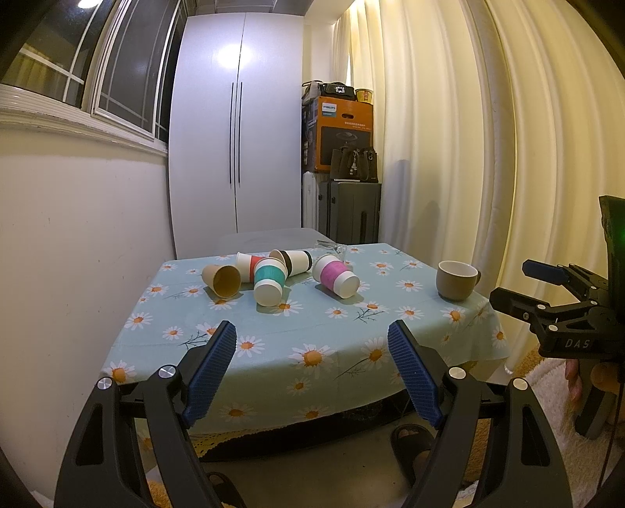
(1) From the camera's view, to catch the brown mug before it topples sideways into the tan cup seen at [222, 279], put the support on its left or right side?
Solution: left
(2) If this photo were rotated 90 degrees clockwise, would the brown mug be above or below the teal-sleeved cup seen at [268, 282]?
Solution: below
